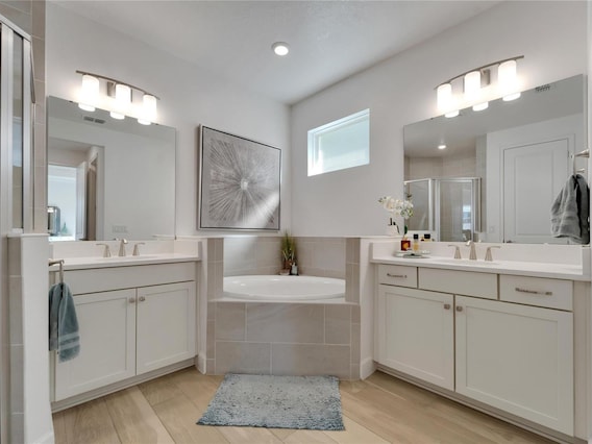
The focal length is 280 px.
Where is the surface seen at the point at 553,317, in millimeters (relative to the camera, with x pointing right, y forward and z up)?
(1260, 1335, -466)

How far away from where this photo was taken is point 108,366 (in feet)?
6.01

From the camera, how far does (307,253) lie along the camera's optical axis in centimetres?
323

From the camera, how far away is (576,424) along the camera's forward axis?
1.26 meters

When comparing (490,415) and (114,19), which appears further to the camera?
(114,19)

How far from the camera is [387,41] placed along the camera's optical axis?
95.0 inches

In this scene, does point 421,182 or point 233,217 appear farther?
point 233,217

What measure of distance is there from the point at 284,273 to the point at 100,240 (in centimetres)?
173

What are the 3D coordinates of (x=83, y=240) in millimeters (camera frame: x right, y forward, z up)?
(-1590, 2212, -138)

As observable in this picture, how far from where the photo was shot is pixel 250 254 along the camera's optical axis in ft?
10.3

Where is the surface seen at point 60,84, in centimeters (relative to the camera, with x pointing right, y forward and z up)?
(-171, 215, 100)

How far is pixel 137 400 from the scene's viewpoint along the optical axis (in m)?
1.81

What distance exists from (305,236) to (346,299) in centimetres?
130

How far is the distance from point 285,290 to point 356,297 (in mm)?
1116

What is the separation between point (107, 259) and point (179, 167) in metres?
1.05

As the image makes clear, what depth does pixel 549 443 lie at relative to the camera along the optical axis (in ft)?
4.49

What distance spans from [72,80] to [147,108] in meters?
0.51

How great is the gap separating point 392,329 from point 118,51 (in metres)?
3.08

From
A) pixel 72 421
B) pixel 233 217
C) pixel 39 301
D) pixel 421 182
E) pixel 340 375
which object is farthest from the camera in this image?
pixel 233 217

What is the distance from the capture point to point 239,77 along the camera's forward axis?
3029 mm

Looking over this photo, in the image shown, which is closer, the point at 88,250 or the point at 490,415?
the point at 490,415

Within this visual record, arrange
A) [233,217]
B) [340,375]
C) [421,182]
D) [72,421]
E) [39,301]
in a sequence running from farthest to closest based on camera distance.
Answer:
[233,217]
[421,182]
[340,375]
[72,421]
[39,301]

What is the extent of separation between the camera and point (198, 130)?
113 inches
